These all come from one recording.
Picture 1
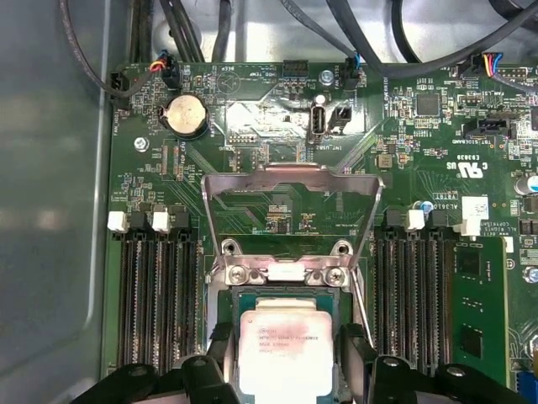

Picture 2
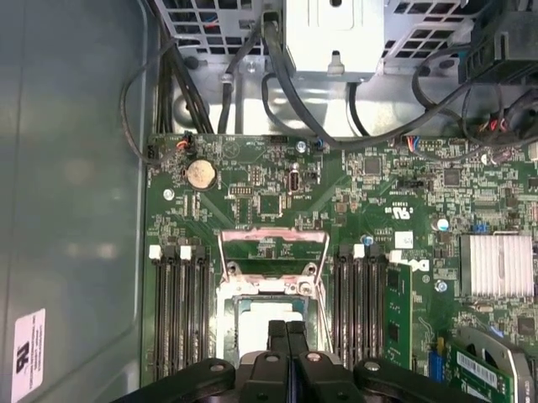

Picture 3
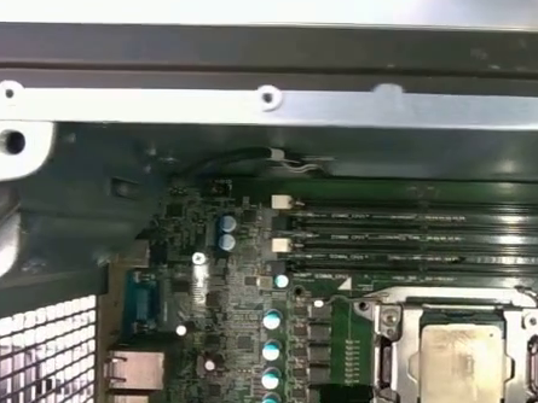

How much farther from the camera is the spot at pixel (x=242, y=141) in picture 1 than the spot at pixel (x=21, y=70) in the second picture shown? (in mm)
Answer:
61 mm
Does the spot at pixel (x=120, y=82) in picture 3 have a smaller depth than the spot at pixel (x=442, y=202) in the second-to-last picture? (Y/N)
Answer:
Y
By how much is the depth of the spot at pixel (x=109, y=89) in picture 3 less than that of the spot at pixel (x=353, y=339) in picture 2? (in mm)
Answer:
135 mm
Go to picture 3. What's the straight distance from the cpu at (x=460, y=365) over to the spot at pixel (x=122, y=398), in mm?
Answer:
about 156 mm
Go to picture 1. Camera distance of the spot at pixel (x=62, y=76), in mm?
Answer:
about 135 mm
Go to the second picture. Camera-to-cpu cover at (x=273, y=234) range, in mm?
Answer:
about 231 mm
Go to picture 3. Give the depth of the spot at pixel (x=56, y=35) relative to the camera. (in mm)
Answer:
about 96 mm
